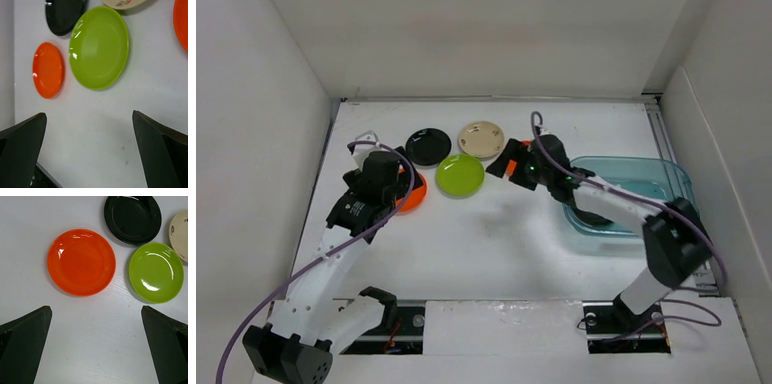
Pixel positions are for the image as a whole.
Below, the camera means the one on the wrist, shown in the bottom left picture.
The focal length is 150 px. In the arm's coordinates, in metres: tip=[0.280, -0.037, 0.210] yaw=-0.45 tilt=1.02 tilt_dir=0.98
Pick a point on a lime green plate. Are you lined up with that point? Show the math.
Lime green plate: at (156, 272)
Spot straight below the gripper: (80, 309)
Offset right in the image ≈ 0.191 m
Offset up in the image ≈ 0.090 m
Image right, in the arm's axes = (cos(yaw), sin(yaw)) = (cos(-0.45), sin(-0.45)) = (0.900, -0.435)
Image up, in the arm's axes = (-sin(yaw), cos(yaw)) = (0.435, 0.900)
Move = offset right × image right + offset up × image up = 0.191 × (0.900, -0.435) + 0.090 × (0.435, 0.900) = (0.211, -0.002) m
New position = tip + move = (0.280, -0.037) + (0.211, -0.002) = (0.491, -0.039) m
Length of the move = √(0.211² + (-0.002)²) = 0.211 m
Lined up (within 0.02 m)? 0.211 ≥ 0.02, so no
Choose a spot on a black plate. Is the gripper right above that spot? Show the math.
Black plate: at (133, 217)
Spot straight below the gripper: (80, 309)
Offset right in the image ≈ 0.129 m
Offset up in the image ≈ 0.225 m
Image right, in the arm's axes = (cos(yaw), sin(yaw)) = (cos(-0.45), sin(-0.45)) = (0.900, -0.435)
Image up, in the arm's axes = (-sin(yaw), cos(yaw)) = (0.435, 0.900)
Move = offset right × image right + offset up × image up = 0.129 × (0.900, -0.435) + 0.225 × (0.435, 0.900) = (0.214, 0.146) m
New position = tip + move = (0.280, -0.037) + (0.214, 0.146) = (0.494, 0.109) m
Length of the move = √(0.214² + 0.146²) = 0.259 m
Lined up (within 0.02 m)? 0.259 ≥ 0.02, so no
